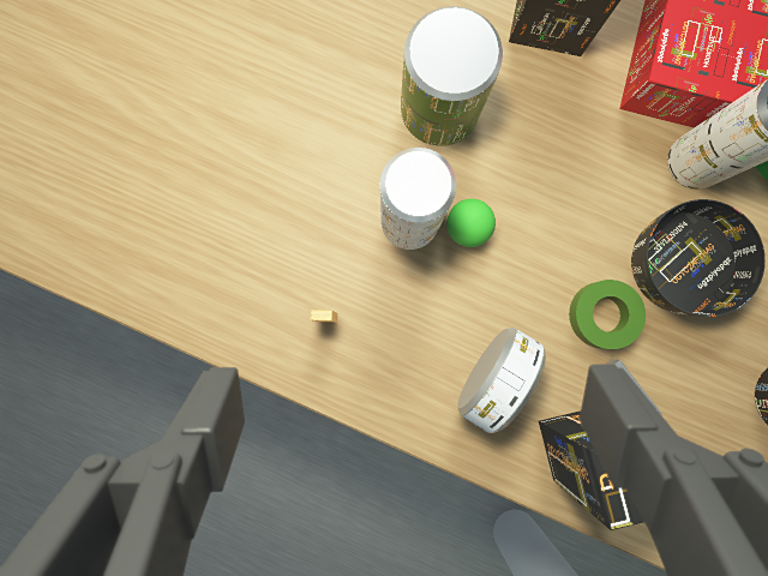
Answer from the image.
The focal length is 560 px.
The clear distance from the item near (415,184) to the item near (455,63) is 48 millimeters.
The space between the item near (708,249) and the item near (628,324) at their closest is 8 millimeters.
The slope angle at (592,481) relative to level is 90 deg.
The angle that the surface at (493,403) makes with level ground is 28 deg.
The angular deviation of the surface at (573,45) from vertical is 0 deg.
